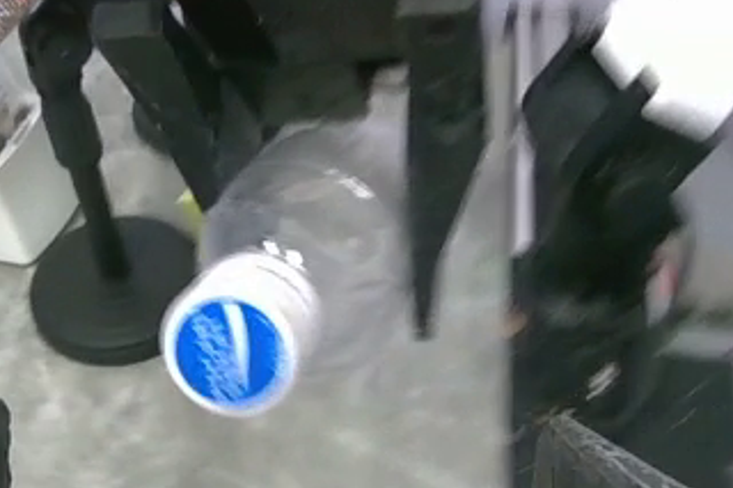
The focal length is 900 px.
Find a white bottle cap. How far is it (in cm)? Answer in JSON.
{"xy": [237, 335], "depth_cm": 18.7}
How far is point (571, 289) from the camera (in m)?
0.506
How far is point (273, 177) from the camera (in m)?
0.239
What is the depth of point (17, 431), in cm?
48.3
